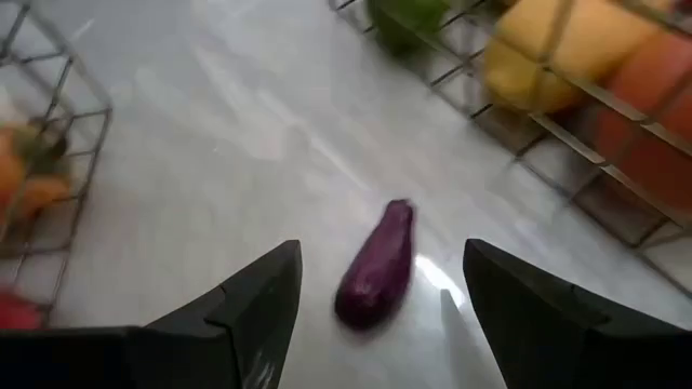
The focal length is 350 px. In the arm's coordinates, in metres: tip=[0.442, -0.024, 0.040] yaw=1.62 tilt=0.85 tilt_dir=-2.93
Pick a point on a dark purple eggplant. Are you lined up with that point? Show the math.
Dark purple eggplant: at (373, 286)
Spot straight below the gripper: (389, 280)
Offset right in the image ≈ -0.006 m
Offset up in the image ≈ -0.002 m
Image right, in the arm's axes = (cos(yaw), sin(yaw)) = (cos(1.62), sin(1.62)) = (-0.049, 0.999)
Image up, in the arm's axes = (-sin(yaw), cos(yaw)) = (-0.999, -0.049)
Move = offset right × image right + offset up × image up = -0.006 × (-0.049, 0.999) + (-0.002) × (-0.999, -0.049) = (0.002, -0.006) m
New position = tip + move = (0.442, -0.024) + (0.002, -0.006) = (0.444, -0.030) m
Length of the move = √(0.002² + (-0.006)²) = 0.006 m
Lined up (within 0.02 m)? 0.006 < 0.02, so yes
